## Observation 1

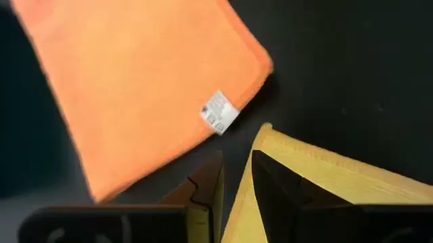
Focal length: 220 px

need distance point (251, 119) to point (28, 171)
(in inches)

Around 9 inches

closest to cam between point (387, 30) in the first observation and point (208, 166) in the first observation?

Point (208, 166) in the first observation

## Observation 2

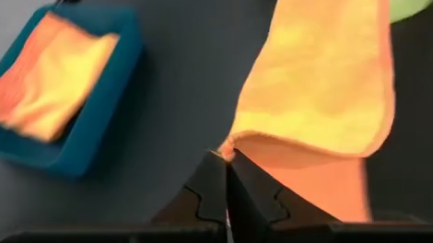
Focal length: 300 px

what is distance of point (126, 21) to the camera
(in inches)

Around 17 inches

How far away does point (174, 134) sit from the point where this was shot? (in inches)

Around 16 inches

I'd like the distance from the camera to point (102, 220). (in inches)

Around 14 inches

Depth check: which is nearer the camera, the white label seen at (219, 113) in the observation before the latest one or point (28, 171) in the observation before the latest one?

The white label seen at (219, 113) in the observation before the latest one

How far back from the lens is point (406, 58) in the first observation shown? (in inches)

Around 5 inches

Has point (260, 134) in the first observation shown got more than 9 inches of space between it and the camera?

No

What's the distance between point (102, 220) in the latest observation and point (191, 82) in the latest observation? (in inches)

Around 9 inches

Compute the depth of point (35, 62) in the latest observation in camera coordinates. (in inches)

Around 18 inches

